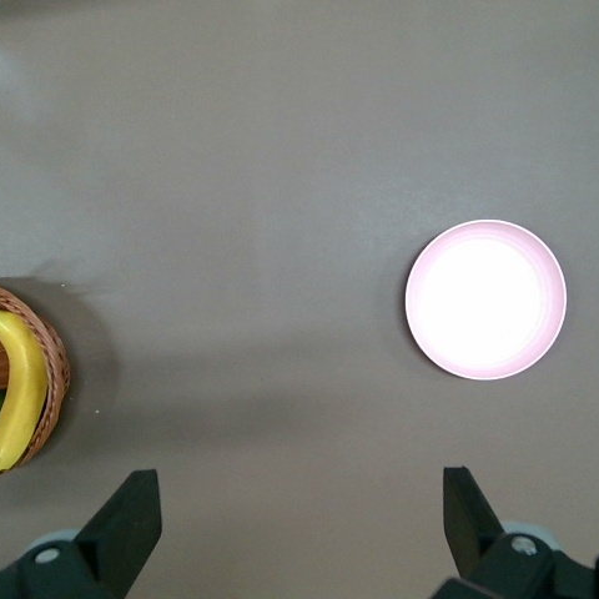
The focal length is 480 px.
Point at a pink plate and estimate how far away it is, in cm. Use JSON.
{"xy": [486, 301], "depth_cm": 60.6}
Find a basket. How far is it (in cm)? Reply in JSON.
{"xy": [51, 362], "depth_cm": 56.1}
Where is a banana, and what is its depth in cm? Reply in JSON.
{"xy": [18, 381], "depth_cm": 56.6}
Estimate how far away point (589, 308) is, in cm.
60.9
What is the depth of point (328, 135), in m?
0.605
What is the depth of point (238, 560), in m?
0.638
